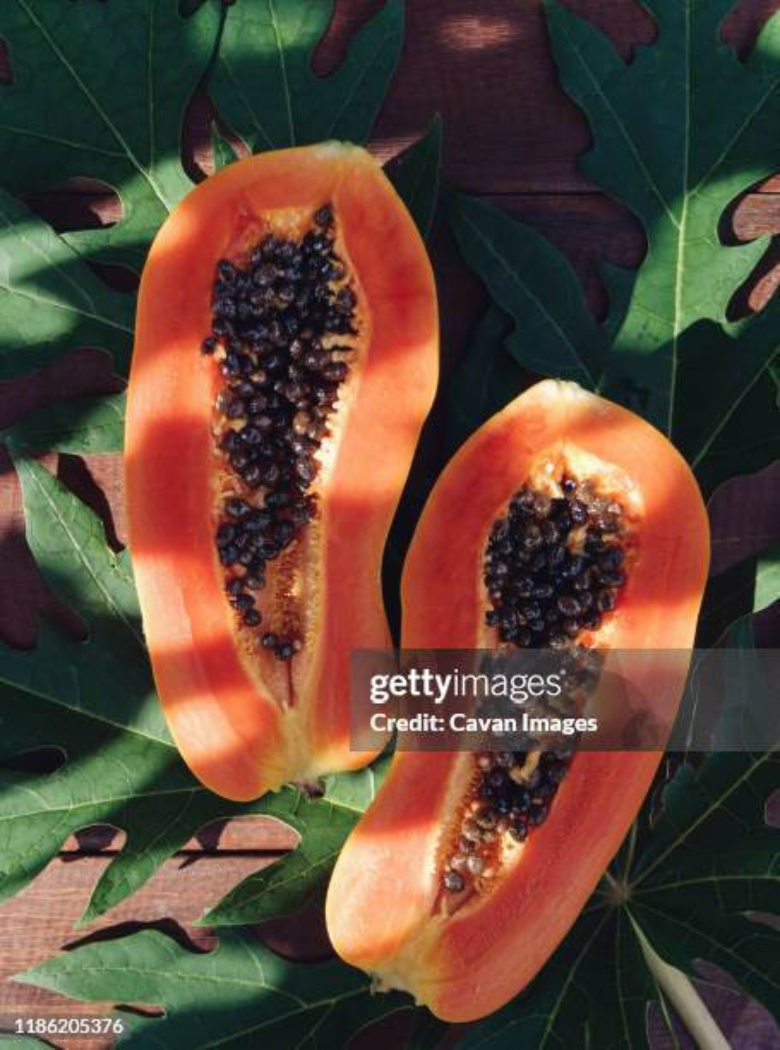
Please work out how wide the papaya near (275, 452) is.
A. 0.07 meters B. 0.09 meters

B. 0.09 meters

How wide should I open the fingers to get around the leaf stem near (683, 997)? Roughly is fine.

0.01 meters

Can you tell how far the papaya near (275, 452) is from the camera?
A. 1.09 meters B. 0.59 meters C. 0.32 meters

B. 0.59 meters

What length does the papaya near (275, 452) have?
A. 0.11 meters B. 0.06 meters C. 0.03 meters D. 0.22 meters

D. 0.22 meters

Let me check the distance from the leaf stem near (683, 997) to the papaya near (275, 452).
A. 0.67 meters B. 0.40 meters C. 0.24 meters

C. 0.24 meters

